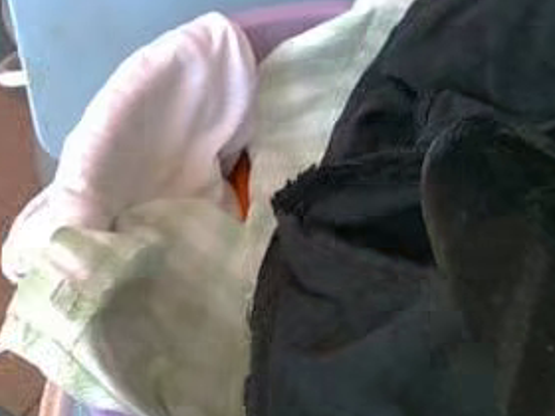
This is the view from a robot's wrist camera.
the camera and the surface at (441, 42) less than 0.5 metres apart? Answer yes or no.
yes
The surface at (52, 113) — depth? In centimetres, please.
44.3 centimetres from the camera.
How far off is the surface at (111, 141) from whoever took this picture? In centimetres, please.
Depth: 32.4 centimetres.
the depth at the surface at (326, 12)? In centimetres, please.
Around 40.8 centimetres.
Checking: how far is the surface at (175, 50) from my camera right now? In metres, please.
It's 0.360 metres away.
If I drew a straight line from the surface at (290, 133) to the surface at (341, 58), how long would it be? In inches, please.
roughly 1.8 inches
